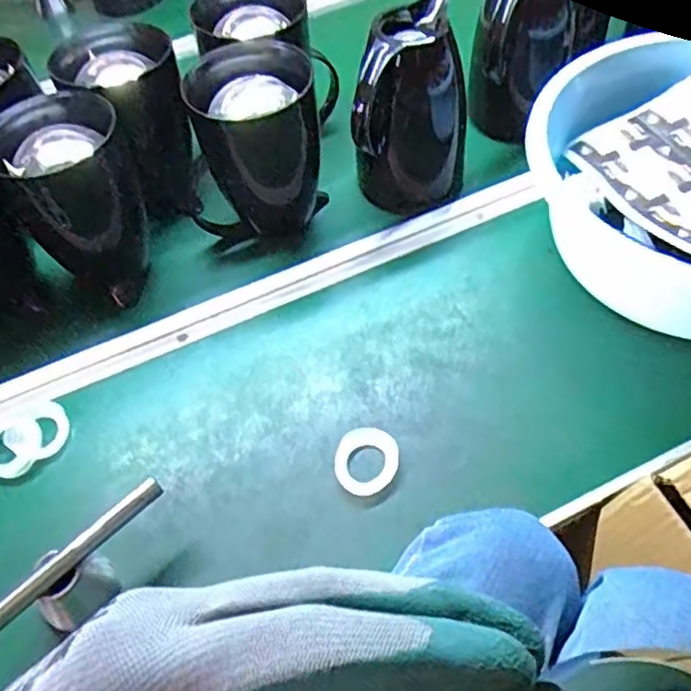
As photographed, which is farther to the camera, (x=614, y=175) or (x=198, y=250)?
(x=198, y=250)

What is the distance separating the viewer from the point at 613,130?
72.4 cm

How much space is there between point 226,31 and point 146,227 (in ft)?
0.794

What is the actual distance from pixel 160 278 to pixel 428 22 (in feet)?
1.347

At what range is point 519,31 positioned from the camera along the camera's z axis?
762mm

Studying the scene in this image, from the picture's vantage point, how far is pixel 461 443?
60.4 cm

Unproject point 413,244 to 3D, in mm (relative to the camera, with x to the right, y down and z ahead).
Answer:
(78, -116, 760)

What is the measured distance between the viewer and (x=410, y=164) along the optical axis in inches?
29.89

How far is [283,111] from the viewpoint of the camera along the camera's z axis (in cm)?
66.6

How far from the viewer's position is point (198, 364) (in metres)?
0.678

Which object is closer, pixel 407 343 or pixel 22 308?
pixel 407 343

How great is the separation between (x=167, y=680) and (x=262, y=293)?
0.605 metres

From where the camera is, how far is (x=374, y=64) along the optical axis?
2.158 feet

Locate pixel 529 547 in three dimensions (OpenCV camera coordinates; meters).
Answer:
(0.120, 0.132, 0.431)

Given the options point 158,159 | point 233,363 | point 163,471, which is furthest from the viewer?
point 158,159

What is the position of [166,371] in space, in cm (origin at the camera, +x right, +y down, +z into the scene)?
(-18.3, 2.7, 67.4)

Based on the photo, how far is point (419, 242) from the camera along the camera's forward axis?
2.497 feet

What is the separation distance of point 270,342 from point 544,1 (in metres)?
0.493

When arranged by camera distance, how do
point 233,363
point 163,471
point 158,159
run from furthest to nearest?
point 158,159
point 233,363
point 163,471

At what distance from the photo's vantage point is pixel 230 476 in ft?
2.004

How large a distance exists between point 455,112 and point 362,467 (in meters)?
0.405

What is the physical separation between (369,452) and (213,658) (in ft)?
1.528
